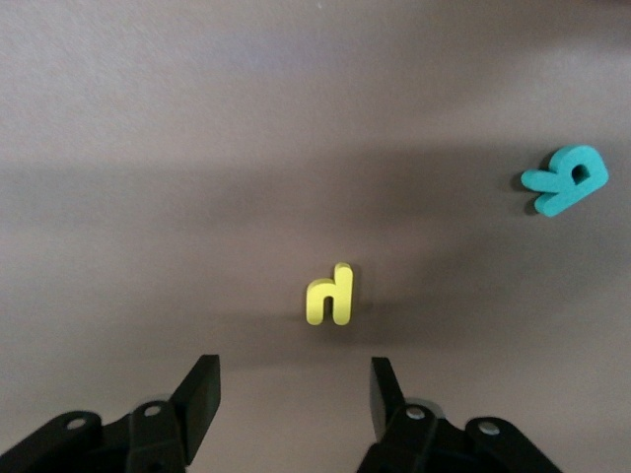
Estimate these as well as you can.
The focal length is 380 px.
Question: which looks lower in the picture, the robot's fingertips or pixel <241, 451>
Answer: pixel <241, 451>

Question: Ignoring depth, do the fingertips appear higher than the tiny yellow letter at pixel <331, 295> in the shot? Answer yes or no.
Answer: no

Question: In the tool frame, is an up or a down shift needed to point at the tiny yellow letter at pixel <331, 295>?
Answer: up

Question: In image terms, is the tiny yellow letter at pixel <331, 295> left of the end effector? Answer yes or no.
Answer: no

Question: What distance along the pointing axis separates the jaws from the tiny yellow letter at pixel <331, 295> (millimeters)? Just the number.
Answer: 39

